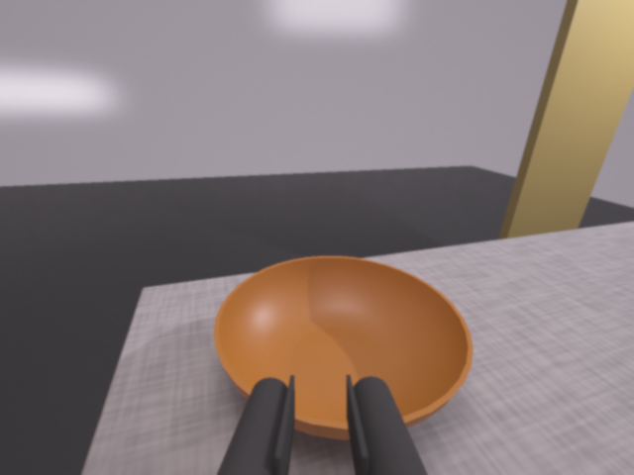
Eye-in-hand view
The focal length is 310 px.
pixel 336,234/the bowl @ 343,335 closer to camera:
The bowl @ 343,335.
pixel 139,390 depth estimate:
21.9cm.
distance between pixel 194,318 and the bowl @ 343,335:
14.0cm.
